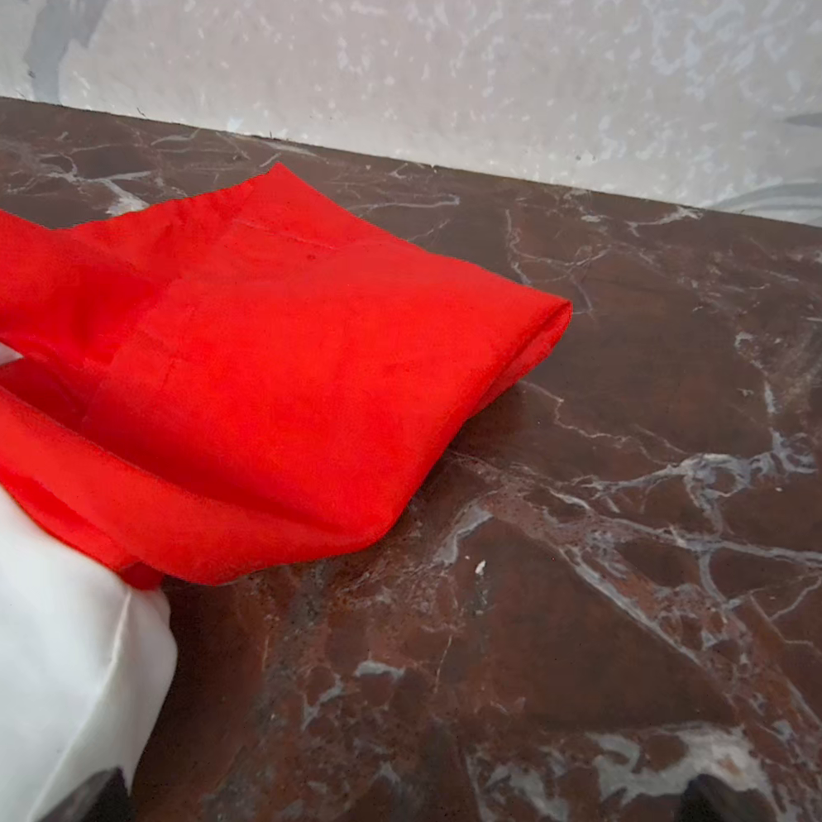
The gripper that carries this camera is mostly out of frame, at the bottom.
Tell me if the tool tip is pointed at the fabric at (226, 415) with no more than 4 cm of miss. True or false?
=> False
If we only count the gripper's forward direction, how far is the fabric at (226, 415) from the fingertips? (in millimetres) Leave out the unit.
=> 121
